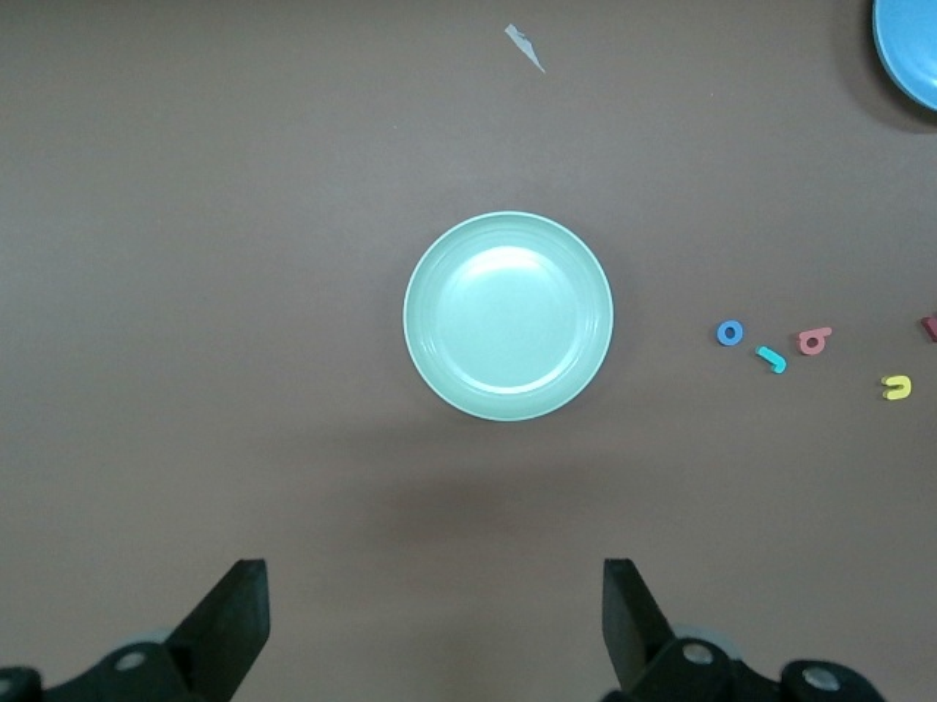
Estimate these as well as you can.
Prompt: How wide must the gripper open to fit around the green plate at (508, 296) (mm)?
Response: Roughly 197 mm.

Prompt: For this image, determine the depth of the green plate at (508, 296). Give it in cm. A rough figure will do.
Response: Roughly 55 cm.

